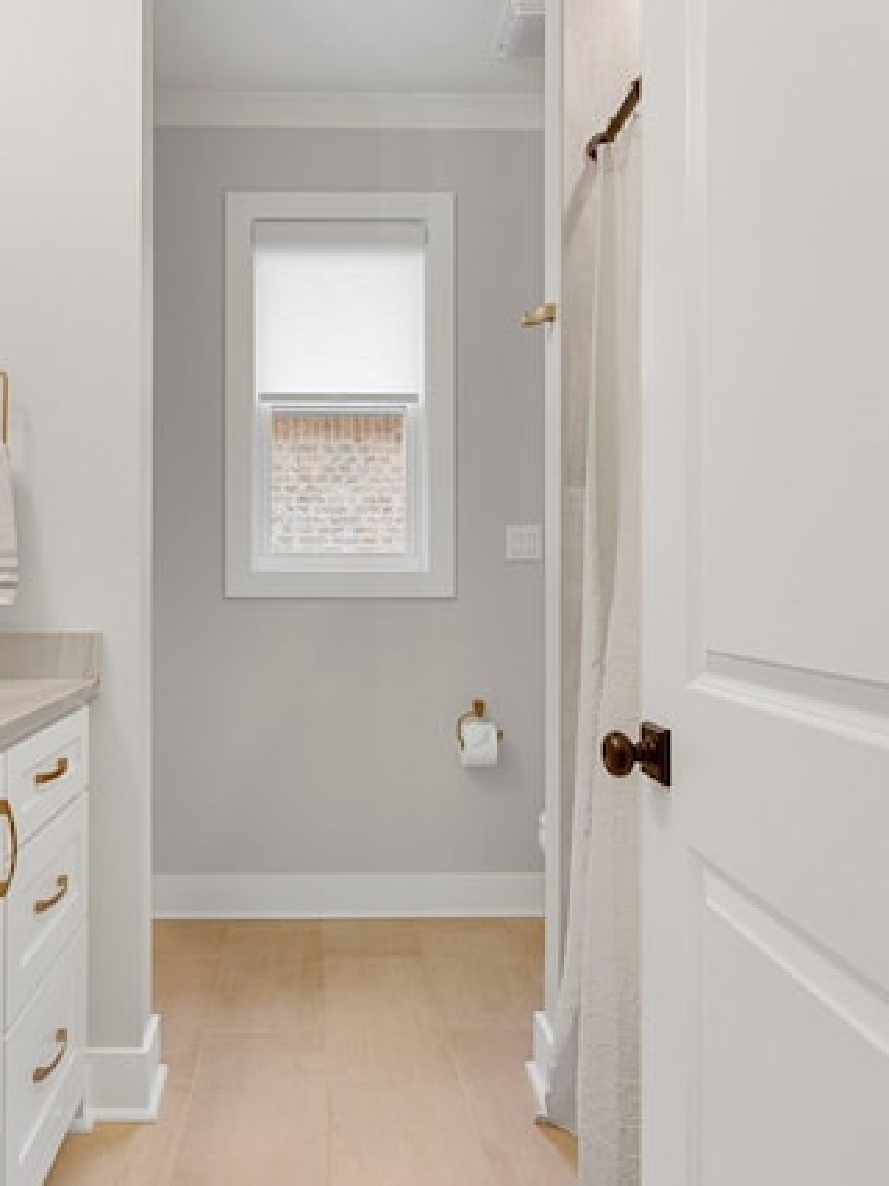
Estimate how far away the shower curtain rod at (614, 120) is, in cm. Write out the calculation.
Endpoints: (641, 82), (586, 159)
Physical size ≈ 15.5 cm
Size in pixels = √((641 - 586)² + (159 - 82)²) = 95 px
Focal length ≈ 990 px
Distance = focal length × physical size / size in pixels = 990 × 15.5 / 95 = 161.5 cm
